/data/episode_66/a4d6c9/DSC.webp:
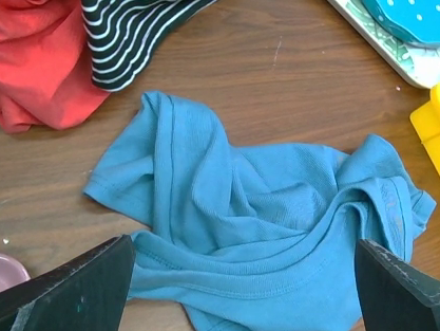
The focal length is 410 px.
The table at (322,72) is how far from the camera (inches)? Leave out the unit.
17.5
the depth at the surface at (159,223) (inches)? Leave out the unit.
12.8
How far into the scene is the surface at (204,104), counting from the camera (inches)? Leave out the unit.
14.2
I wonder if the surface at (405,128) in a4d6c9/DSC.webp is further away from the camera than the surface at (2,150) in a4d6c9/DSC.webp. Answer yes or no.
Yes
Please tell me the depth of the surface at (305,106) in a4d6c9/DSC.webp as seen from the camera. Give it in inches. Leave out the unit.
16.7
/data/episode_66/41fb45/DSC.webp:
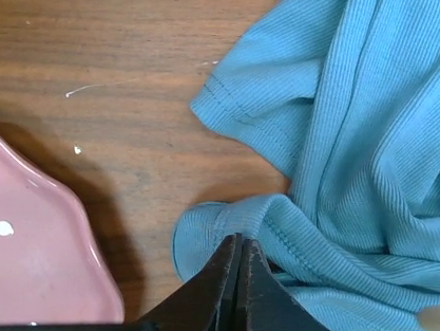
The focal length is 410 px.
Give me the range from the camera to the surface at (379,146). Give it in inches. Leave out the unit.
6.3
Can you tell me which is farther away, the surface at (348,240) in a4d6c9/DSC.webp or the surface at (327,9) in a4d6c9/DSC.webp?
surface at (327,9) in a4d6c9/DSC.webp
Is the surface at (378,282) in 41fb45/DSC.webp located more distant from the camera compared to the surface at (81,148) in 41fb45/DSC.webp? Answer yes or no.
No
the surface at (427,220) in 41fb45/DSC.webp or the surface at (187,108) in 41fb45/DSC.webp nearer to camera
surface at (427,220) in 41fb45/DSC.webp
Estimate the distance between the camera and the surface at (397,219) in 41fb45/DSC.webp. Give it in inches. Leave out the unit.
6.4
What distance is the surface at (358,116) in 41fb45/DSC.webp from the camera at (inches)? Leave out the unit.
6.7
